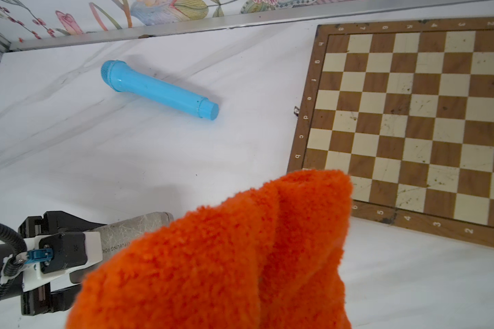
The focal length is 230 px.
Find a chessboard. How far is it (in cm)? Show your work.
Location: (426, 109)
Opposite edges: (420, 20), (420, 231)
Size in pixels = 231 - 20 = 211 px
Actual size: about 23.9 cm
Distance from the camera = focal length * actual size / size in pixels = 230 * 23.9 / 211 = 26.1 cm
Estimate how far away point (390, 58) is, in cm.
28.4
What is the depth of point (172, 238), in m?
0.065
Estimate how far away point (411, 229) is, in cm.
24.6
